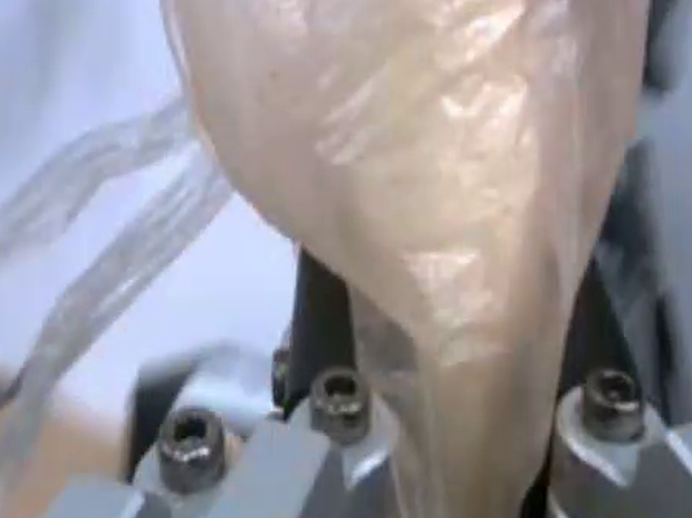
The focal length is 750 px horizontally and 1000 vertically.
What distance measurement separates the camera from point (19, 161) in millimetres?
865

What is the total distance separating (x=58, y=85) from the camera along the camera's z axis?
0.83m

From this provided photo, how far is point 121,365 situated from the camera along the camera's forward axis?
806mm

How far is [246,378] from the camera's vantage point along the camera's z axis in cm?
61.1

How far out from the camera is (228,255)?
742 millimetres
